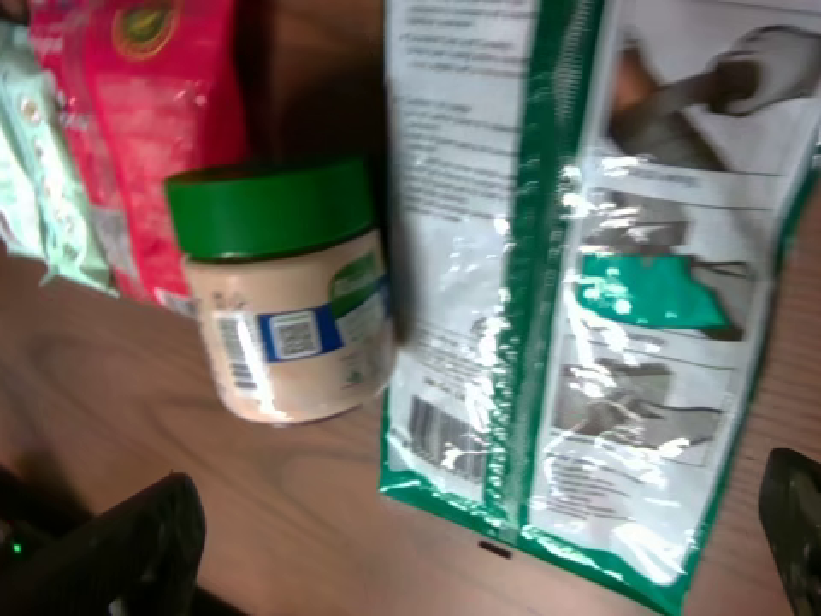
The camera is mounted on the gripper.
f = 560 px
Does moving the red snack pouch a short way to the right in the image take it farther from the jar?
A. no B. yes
A
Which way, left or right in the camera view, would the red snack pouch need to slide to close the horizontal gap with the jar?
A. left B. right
B
